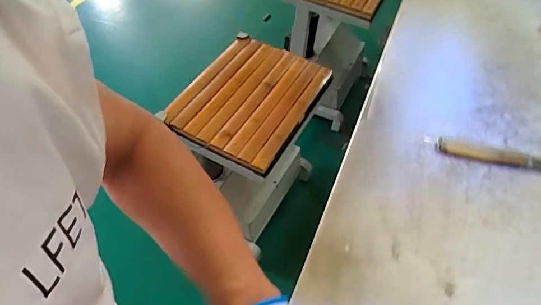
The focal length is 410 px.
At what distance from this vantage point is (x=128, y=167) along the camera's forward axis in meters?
0.401

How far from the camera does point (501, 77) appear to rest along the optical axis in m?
0.675

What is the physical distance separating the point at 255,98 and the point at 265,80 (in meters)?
0.050

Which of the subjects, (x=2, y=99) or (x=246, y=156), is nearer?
(x=2, y=99)

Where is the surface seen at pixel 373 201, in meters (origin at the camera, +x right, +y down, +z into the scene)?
(0.128, 0.061, 0.515)

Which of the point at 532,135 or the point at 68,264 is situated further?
the point at 532,135

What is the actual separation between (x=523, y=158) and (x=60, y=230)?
55.8 cm

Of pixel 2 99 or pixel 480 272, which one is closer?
pixel 2 99

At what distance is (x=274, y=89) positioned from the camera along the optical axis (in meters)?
0.997

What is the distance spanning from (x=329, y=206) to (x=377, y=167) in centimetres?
9.4

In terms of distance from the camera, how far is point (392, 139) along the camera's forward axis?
58.7cm

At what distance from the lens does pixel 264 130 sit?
94.3 cm

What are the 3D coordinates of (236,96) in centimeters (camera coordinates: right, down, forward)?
(-8.3, -13.7, 102.5)

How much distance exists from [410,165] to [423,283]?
166 mm

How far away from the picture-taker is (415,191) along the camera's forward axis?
0.534 meters

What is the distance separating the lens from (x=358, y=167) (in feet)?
1.842

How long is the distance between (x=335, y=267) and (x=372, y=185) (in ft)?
0.410

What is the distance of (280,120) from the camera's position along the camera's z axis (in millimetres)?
963

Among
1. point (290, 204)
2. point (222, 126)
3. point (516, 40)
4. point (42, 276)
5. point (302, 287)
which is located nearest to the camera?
point (42, 276)

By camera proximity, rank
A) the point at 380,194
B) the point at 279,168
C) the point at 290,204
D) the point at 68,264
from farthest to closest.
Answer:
1. the point at 290,204
2. the point at 279,168
3. the point at 380,194
4. the point at 68,264

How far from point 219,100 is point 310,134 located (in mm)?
686

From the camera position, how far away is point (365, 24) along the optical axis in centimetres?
129.8

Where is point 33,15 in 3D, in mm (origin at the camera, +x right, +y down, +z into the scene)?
(-143, -83, 250)
